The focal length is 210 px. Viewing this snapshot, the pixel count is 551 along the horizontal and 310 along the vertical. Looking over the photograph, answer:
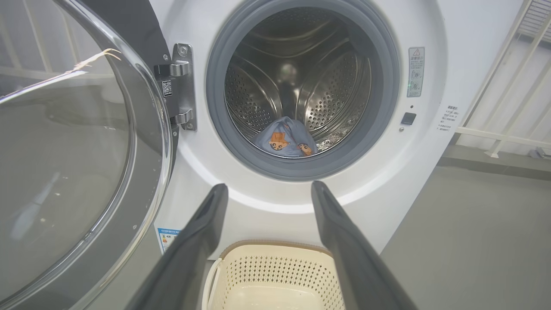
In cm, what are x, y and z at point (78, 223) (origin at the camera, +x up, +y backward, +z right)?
(-7.8, -21.2, -20.9)

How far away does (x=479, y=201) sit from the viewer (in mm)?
906

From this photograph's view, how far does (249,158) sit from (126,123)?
0.708 feet

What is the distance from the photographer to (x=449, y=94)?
0.328 meters

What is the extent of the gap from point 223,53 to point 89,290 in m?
0.306

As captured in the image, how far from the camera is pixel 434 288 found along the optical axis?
541 millimetres

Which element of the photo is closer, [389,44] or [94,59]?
[94,59]

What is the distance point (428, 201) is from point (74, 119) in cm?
110.7

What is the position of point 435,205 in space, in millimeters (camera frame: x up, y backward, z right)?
(-233, -862, 673)

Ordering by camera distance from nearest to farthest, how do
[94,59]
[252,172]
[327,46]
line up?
[94,59] < [252,172] < [327,46]

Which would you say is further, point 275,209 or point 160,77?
point 275,209

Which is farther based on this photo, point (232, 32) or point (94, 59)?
point (232, 32)

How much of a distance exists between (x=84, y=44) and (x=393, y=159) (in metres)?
0.468

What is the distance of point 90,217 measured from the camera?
0.224 meters

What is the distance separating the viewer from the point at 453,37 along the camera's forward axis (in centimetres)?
28.7

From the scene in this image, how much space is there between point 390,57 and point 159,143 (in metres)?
0.337

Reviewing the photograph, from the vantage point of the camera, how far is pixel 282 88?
0.655 m

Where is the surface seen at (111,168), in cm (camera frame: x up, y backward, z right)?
(-2.0, -22.8, -18.2)

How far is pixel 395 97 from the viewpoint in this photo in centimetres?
34.4

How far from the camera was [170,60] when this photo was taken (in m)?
0.272

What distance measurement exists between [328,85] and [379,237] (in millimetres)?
446

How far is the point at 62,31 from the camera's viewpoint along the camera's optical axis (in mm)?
144

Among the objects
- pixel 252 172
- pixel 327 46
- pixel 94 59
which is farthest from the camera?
pixel 327 46
